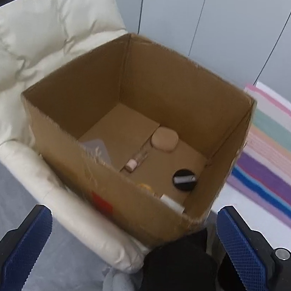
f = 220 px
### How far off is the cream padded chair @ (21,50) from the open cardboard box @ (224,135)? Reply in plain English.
distance from the open cardboard box @ (224,135) to the cream padded chair @ (21,50) is roughly 49.2 centimetres

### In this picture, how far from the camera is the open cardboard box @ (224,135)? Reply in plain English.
The camera sees the open cardboard box @ (224,135) at a depth of 45.1 centimetres.

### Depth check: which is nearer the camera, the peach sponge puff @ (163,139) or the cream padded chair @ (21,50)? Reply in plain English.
Of the peach sponge puff @ (163,139) and the cream padded chair @ (21,50), the one in front from the camera's view is the cream padded chair.

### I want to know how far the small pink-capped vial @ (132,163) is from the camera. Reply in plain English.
Seen from the camera, the small pink-capped vial @ (132,163) lies at a depth of 47.2 centimetres.

